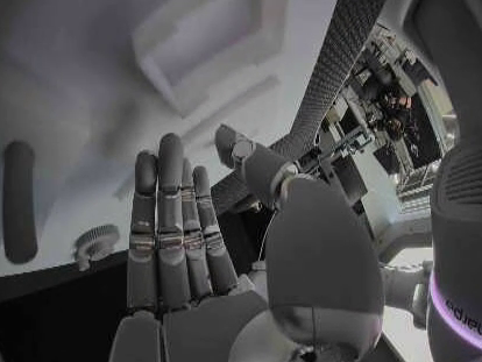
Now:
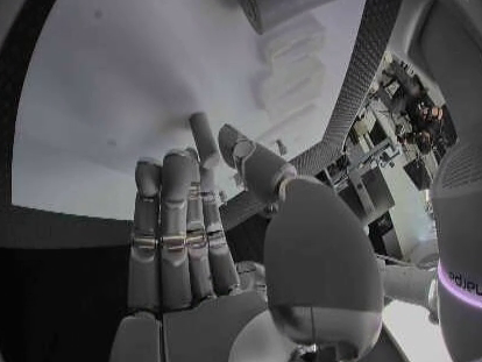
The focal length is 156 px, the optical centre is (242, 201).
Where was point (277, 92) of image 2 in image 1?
[196, 52]
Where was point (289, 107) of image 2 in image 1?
[231, 83]
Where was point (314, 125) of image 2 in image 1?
[280, 112]
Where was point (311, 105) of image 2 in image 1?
[273, 80]
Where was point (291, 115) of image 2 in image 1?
[239, 98]
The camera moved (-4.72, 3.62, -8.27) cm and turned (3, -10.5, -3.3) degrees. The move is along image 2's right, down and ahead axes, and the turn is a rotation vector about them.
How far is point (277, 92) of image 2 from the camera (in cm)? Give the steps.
Same point in image 1: (196, 52)
Lens distortion: too large to triangulate
Depth by eye ≈ 15.6 cm
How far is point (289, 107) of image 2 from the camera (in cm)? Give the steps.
Same point in image 1: (231, 83)
Lens distortion: too large to triangulate
Depth by eye ≈ 18.8 cm
